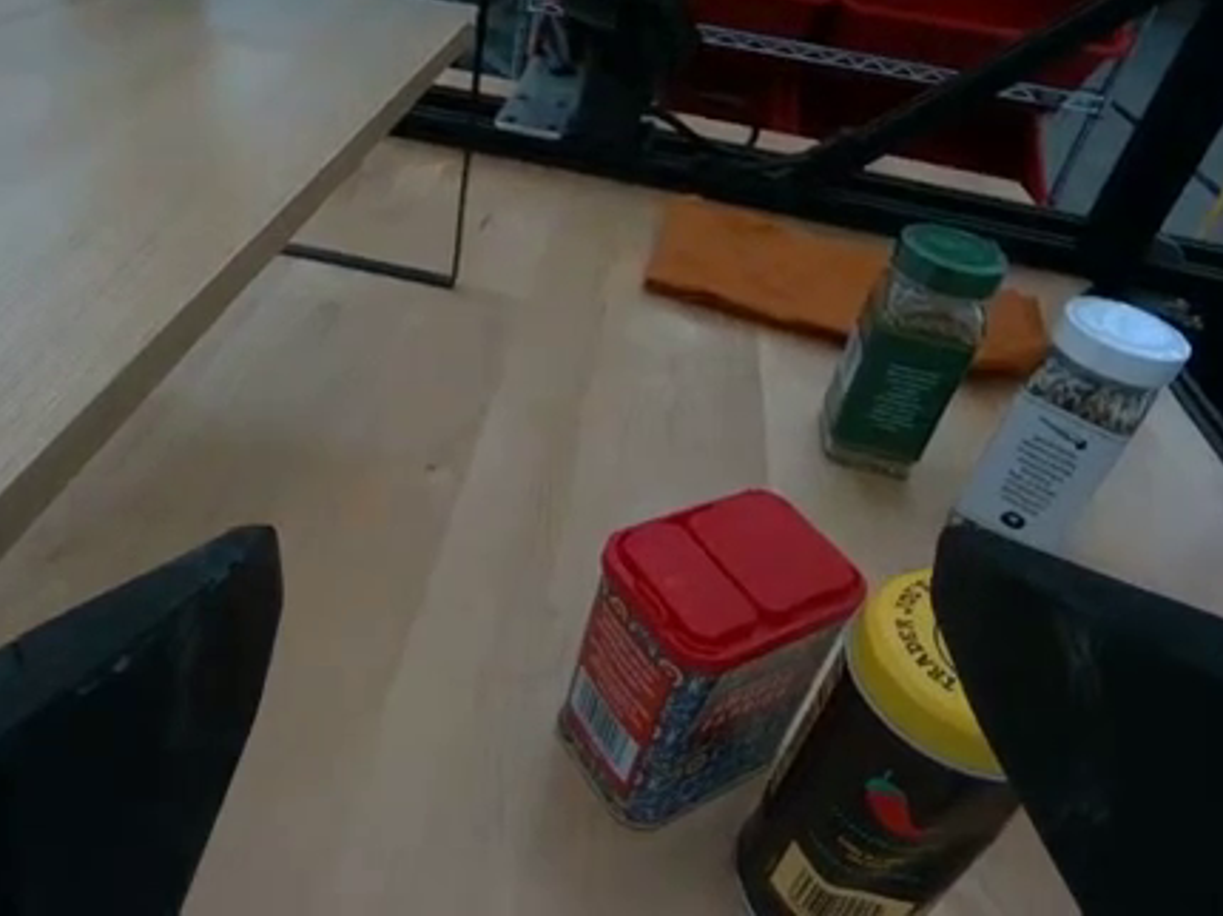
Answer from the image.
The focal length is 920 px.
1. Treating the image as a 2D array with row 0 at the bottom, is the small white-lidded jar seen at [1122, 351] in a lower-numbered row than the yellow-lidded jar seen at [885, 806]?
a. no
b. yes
a. no
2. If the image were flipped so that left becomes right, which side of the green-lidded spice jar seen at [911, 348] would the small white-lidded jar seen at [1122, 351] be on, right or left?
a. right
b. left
b. left
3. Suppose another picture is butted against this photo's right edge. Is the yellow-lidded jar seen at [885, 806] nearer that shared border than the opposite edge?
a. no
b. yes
b. yes
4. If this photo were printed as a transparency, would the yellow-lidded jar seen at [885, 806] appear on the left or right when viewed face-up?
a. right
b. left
a. right
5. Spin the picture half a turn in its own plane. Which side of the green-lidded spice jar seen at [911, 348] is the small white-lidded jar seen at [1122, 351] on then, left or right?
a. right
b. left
b. left
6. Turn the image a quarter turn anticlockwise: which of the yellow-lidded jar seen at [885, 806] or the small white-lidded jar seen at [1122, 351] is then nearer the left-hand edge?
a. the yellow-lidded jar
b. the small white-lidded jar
b. the small white-lidded jar
